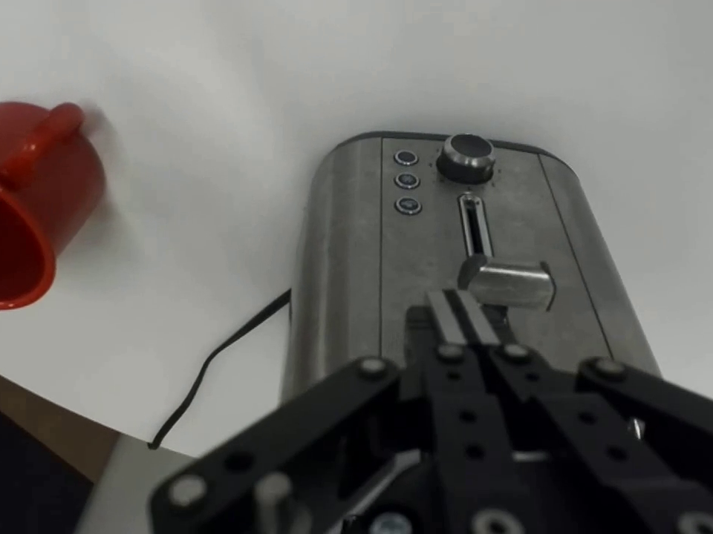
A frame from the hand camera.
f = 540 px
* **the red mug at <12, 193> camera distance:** 25 centimeters
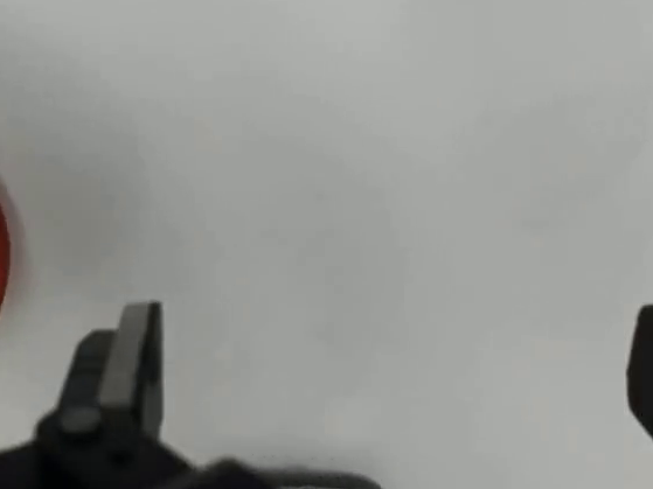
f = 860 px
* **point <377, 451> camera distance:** 59 centimeters
